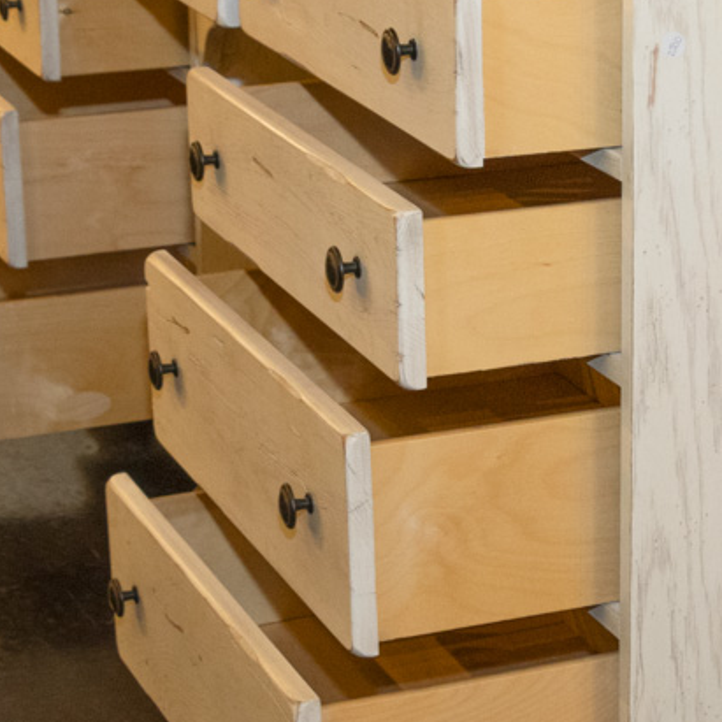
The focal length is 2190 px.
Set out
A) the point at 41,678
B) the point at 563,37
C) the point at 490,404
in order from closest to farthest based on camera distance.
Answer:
the point at 563,37 < the point at 490,404 < the point at 41,678

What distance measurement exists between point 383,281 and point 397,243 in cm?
4

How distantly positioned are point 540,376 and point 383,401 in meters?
0.12

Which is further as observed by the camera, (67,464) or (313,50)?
(67,464)

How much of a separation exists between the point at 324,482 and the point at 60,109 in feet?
3.86

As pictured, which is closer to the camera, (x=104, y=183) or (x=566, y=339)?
(x=566, y=339)

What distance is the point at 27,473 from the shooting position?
257cm

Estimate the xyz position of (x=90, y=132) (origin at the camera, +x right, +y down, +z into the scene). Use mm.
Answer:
(-283, -240, 2316)

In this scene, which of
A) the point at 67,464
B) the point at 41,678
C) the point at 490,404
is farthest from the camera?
the point at 67,464

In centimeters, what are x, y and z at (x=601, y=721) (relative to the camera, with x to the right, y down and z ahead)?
(16, 24, 148)

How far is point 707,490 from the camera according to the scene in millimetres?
1426

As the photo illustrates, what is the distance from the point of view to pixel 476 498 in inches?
55.9

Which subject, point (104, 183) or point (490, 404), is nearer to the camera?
point (490, 404)

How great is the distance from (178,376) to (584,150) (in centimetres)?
51

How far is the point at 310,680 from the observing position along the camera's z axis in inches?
66.0

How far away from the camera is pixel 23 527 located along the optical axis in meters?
2.42

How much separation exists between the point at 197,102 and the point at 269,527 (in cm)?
38

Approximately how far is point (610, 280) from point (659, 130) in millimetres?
106

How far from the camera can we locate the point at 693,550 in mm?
1434

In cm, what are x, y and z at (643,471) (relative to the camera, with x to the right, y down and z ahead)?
(18, 7, 140)

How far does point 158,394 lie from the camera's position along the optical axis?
1.83m

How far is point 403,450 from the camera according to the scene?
1398 millimetres

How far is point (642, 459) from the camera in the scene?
1.40m
